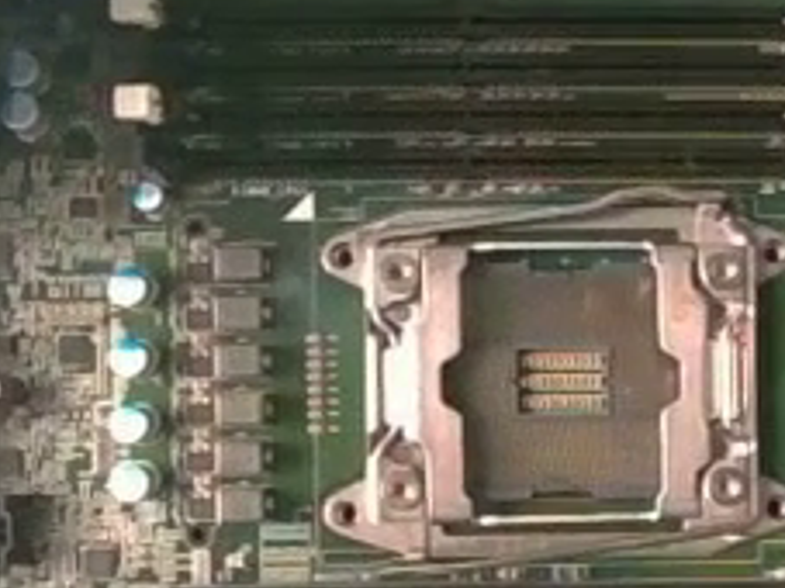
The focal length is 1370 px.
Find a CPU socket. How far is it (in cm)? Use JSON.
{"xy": [561, 357], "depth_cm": 30.0}
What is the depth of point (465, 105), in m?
0.30
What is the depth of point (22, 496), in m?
0.30
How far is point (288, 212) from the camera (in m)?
0.30
